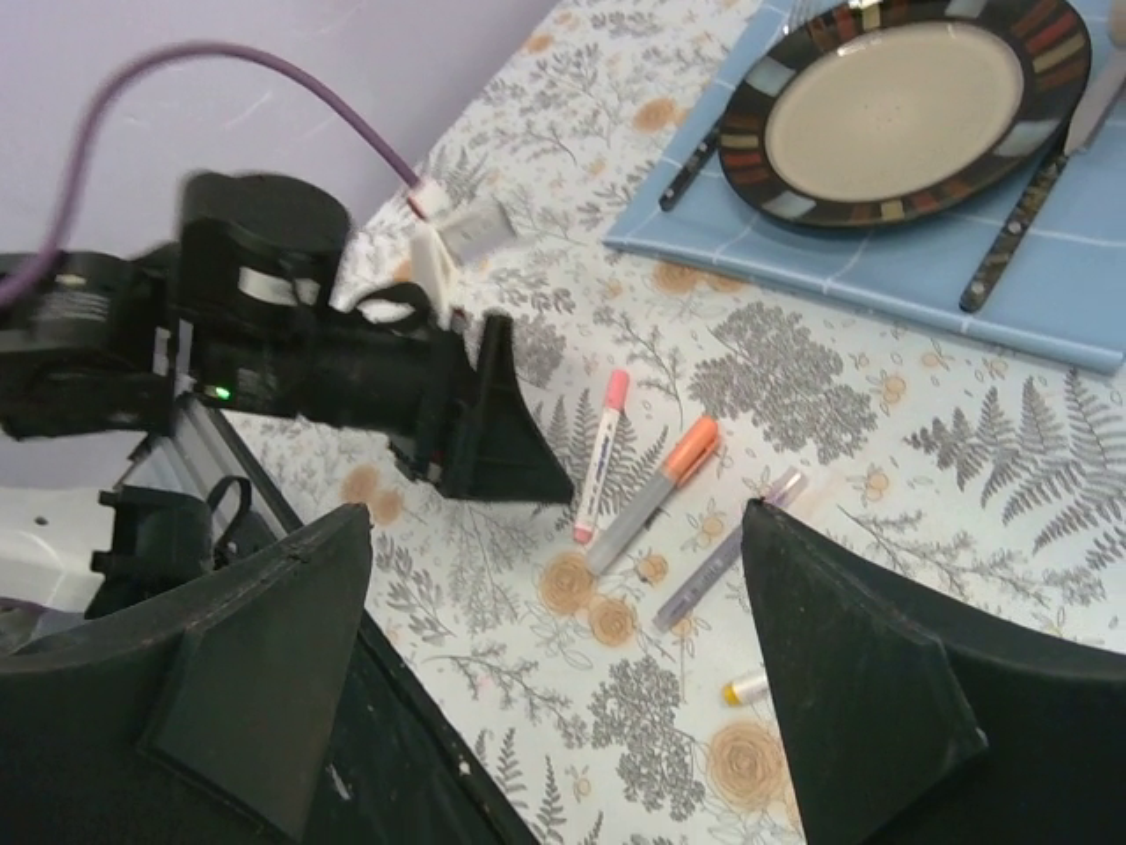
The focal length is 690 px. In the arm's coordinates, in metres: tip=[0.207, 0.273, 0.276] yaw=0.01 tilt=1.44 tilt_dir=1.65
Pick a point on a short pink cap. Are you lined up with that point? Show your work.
Short pink cap: pixel (620, 379)
Spot straight below the gripper: (798, 707)
Gap right in the image ≈ -0.084 m
Gap up in the image ≈ 0.221 m
Image right, in the arm's axes = (cos(yaw), sin(yaw)) = (cos(0.01), sin(0.01)) = (1.000, 0.010)
Image up, in the arm's axes = (-sin(yaw), cos(yaw)) = (-0.010, 1.000)
Move = gap right × image right + gap up × image up = -0.084 × (1.000, 0.010) + 0.221 × (-0.010, 1.000) = (-0.086, 0.220) m
New position = tip + move = (0.207, 0.273) + (-0.086, 0.220) = (0.121, 0.493) m
Distance to move = √((-0.086)² + 0.220²) = 0.236 m
Lined up (within 0.02 m)? 0.236 ≥ 0.02, so no
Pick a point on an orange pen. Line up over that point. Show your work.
Orange pen: pixel (697, 444)
Spot straight below the gripper: (798, 707)
Gap right in the image ≈ -0.031 m
Gap up in the image ≈ 0.149 m
Image right, in the arm's axes = (cos(yaw), sin(yaw)) = (cos(0.01), sin(0.01)) = (1.000, 0.010)
Image up, in the arm's axes = (-sin(yaw), cos(yaw)) = (-0.010, 1.000)
Move = gap right × image right + gap up × image up = -0.031 × (1.000, 0.010) + 0.149 × (-0.010, 1.000) = (-0.032, 0.149) m
New position = tip + move = (0.207, 0.273) + (-0.032, 0.149) = (0.175, 0.422) m
Distance to move = √((-0.032)² + 0.149²) = 0.152 m
Lined up already (within 0.02 m)? 0.152 ≥ 0.02, so no
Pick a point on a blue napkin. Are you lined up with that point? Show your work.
Blue napkin: pixel (1058, 307)
Spot straight below the gripper: (798, 707)
Gap right in the image ≈ 0.171 m
Gap up in the image ≈ 0.189 m
Image right, in the arm's axes = (cos(yaw), sin(yaw)) = (cos(0.01), sin(0.01)) = (1.000, 0.010)
Image up, in the arm's axes = (-sin(yaw), cos(yaw)) = (-0.010, 1.000)
Move = gap right × image right + gap up × image up = 0.171 × (1.000, 0.010) + 0.189 × (-0.010, 1.000) = (0.169, 0.191) m
New position = tip + move = (0.207, 0.273) + (0.169, 0.191) = (0.376, 0.464) m
Distance to move = √(0.169² + 0.191²) = 0.255 m
Lined up (within 0.02 m)? 0.255 ≥ 0.02, so no
